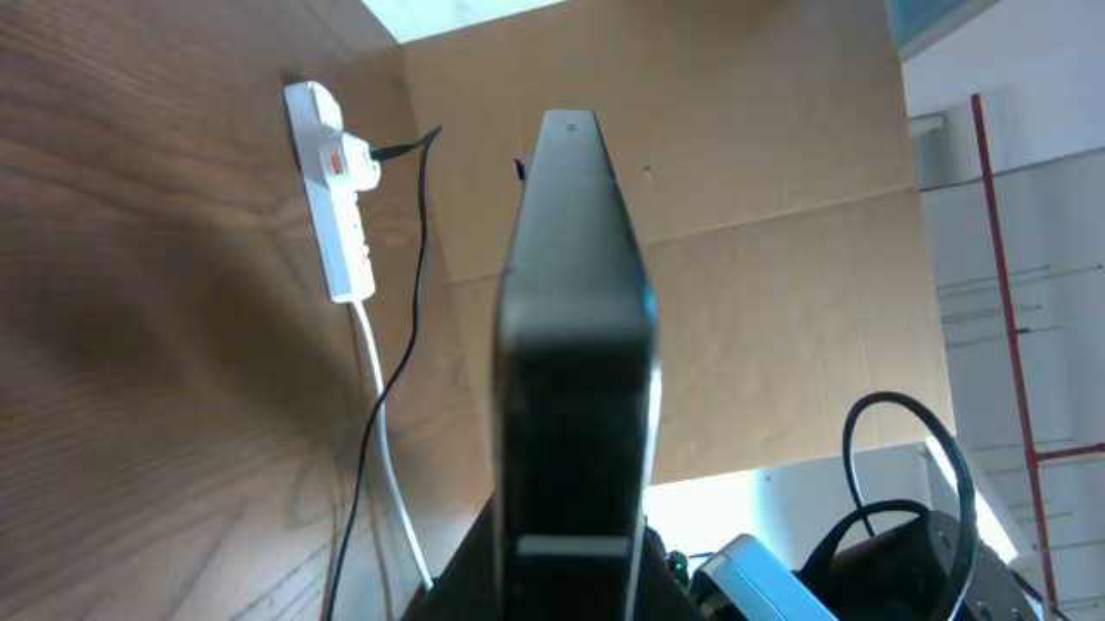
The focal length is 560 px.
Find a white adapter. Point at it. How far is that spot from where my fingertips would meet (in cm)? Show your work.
Where the fingertips would meet: pixel (551, 510), depth ≈ 9.5 cm
White adapter: pixel (339, 166), depth ≈ 50.1 cm
Ahead = object depth − fingertip depth = 50.1 − 9.5 = 40.6 cm
Right of the fingertips ≈ -19.5 cm
Down from the fingertips ≈ -16.5 cm
Total distance = √(ahead² + right² + down²) = √(40.6² + (-19.5)² + (-16.5)²) = 48.0 cm
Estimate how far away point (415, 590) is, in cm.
59.4
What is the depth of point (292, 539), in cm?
40.1
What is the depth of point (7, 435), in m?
0.227
